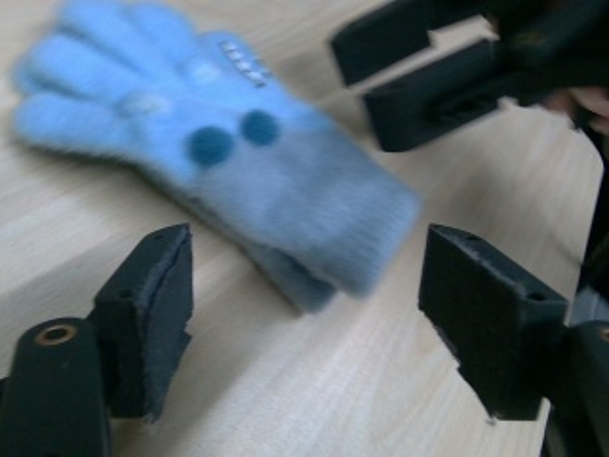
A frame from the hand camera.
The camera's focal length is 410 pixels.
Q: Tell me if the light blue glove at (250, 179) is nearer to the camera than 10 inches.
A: Yes.
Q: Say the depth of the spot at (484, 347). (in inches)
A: About 3.1 inches from the camera.
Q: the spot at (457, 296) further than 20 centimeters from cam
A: No.
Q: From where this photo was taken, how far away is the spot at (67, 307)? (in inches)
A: Roughly 4.0 inches.
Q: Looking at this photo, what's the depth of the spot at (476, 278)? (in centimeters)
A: About 8.1 centimeters from the camera.
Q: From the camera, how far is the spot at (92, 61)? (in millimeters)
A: About 126 millimeters from the camera.
